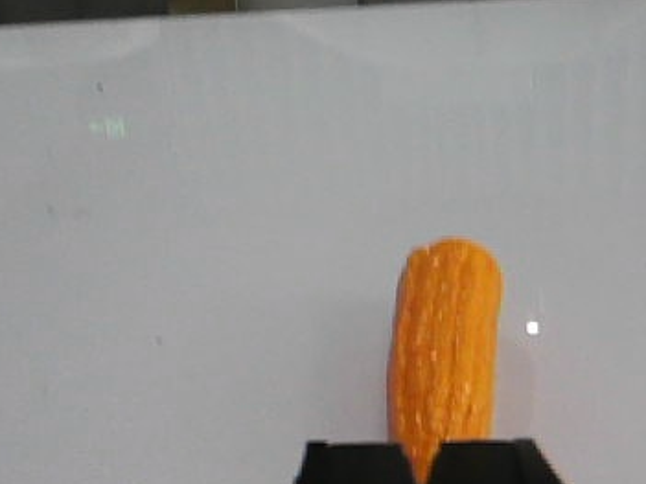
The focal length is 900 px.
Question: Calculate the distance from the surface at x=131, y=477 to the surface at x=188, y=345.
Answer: about 87 millimeters

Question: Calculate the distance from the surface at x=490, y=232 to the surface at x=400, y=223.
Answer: about 54 millimeters

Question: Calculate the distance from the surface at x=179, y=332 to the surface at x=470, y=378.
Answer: about 171 millimeters

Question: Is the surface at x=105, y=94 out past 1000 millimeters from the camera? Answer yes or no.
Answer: no

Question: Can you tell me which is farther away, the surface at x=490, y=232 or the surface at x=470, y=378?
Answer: the surface at x=490, y=232

